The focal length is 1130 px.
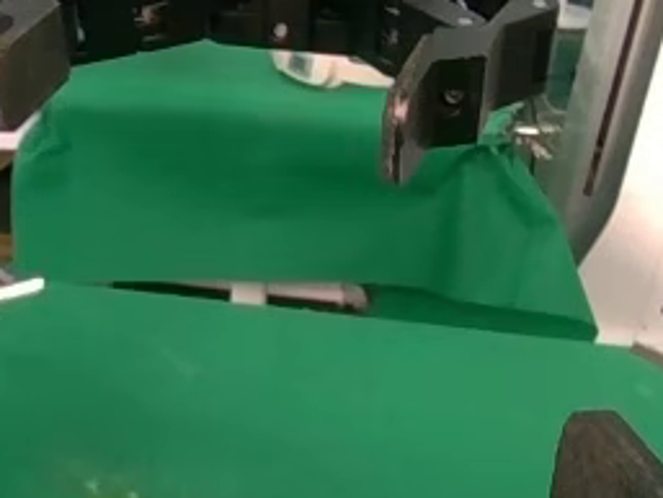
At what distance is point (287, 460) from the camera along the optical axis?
0.746 m

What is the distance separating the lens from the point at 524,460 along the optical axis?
0.788 metres

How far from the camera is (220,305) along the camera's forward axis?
0.913 metres

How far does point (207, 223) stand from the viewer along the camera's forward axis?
1390mm

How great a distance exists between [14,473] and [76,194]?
28.03 inches

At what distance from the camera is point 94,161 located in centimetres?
134.3

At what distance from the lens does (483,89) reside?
0.277 m

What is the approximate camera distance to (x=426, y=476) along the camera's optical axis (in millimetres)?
755

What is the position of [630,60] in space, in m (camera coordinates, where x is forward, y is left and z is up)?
(1.882, -0.443, 0.282)

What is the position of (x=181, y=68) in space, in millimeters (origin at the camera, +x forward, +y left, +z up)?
(1423, 191, 224)

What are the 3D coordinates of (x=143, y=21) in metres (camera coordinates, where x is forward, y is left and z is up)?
(0.332, 0.056, 0.066)

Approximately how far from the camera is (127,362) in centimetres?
82.0

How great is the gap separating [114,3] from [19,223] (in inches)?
43.09

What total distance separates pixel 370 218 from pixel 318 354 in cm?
55.2

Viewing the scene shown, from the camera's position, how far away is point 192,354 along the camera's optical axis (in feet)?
2.766

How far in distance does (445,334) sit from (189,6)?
617 mm
